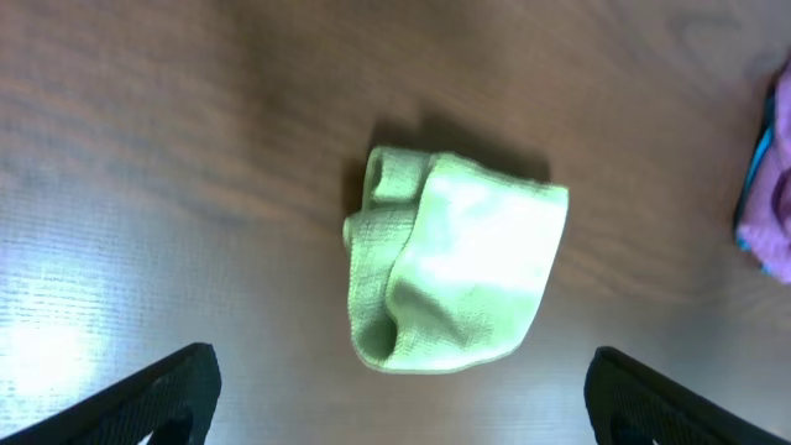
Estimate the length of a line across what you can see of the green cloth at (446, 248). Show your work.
Physical size ≈ 12.2 cm
Edge pixels: (409, 373), (473, 162)
Apparent size = √((473 − 409)² + (373 − 162)²) = 220 px
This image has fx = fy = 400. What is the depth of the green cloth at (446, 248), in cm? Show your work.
Depth = focal length × physical size ÷ apparent size = 400 × 12.2 ÷ 220 = 22.2 cm
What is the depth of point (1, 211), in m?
0.175
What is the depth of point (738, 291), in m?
0.496
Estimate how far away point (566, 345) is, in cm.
37.1
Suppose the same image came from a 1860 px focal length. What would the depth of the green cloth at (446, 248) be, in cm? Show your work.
Depth = focal length × physical size ÷ apparent size = 1860 × 12.2 ÷ 220 = 103.1 cm
